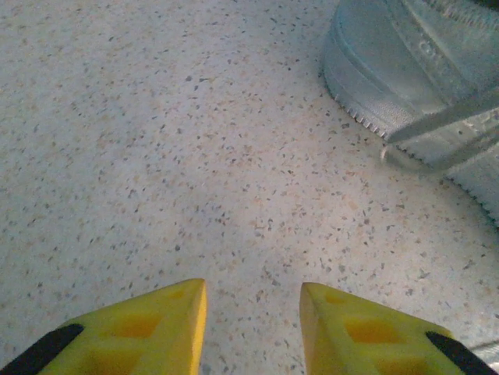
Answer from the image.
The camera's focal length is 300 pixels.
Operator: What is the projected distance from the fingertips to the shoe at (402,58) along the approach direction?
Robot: Approximately 3.0in.
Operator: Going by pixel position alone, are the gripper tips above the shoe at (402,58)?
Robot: No.
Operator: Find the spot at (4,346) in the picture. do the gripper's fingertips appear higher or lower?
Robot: Higher.
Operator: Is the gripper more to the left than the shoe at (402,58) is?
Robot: Yes.
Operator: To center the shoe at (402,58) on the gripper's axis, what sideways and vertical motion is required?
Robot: Right: 2.5in, then up: 2.5in.
